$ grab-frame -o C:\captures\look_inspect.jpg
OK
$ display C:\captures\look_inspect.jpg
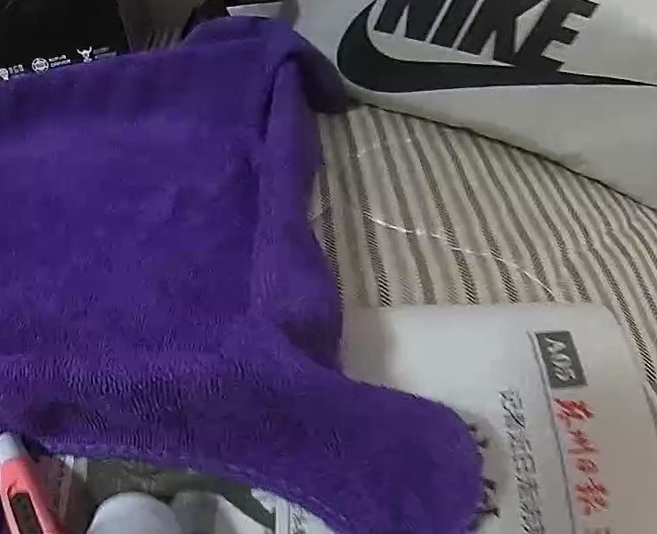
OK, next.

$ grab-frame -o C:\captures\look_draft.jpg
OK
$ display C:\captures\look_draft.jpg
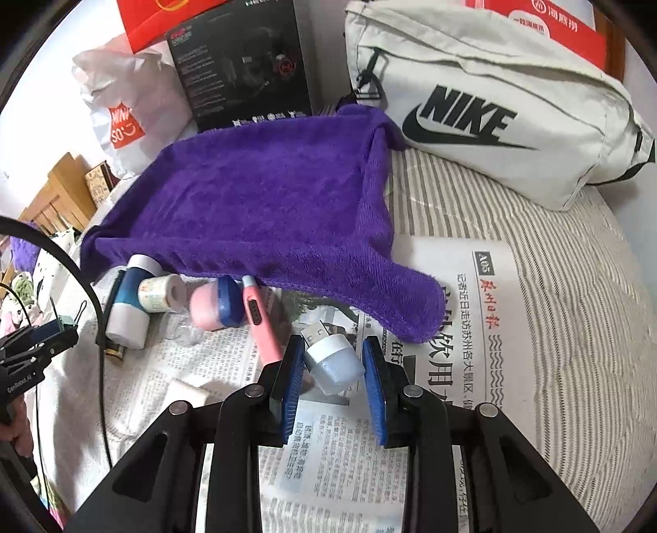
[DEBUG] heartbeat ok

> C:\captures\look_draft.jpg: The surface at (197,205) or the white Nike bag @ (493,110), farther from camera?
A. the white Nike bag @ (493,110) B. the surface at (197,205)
B
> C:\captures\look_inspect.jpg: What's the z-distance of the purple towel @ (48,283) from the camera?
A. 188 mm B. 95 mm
A
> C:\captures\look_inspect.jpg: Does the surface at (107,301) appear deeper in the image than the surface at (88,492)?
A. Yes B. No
A
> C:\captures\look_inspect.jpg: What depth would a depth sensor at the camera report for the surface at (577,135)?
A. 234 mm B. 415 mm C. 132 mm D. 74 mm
A
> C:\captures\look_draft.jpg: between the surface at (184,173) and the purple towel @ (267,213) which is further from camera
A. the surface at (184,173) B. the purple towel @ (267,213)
A
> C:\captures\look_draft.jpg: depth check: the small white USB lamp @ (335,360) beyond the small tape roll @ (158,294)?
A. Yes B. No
B
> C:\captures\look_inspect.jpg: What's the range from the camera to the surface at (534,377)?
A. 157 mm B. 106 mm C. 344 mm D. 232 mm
A
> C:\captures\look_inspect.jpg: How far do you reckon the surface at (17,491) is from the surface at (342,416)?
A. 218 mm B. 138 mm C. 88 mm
C
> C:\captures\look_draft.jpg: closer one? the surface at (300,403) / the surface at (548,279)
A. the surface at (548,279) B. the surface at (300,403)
B
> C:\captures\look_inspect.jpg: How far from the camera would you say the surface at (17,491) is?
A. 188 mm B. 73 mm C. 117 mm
C
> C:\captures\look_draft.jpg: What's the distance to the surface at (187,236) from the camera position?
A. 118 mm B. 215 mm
B
